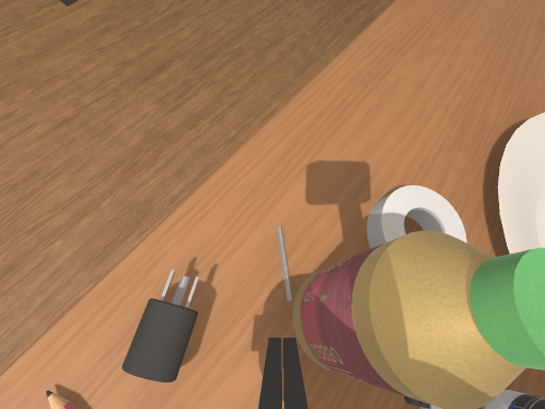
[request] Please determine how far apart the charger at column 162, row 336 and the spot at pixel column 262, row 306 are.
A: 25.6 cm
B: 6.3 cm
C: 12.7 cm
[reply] B
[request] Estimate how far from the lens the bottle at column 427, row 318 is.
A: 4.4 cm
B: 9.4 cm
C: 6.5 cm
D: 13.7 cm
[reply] B
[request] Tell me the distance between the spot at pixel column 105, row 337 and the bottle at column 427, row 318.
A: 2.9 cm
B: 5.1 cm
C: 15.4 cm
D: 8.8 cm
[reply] C
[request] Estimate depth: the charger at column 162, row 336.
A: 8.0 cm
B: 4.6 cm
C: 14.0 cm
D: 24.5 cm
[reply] C
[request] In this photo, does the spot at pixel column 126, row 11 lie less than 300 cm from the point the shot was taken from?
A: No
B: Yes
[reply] B
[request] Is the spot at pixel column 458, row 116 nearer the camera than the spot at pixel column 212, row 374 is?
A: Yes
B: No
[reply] B
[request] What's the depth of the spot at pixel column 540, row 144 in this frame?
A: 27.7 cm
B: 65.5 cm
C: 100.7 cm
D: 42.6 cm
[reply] A
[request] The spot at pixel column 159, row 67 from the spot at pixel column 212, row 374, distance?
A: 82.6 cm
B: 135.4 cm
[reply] B
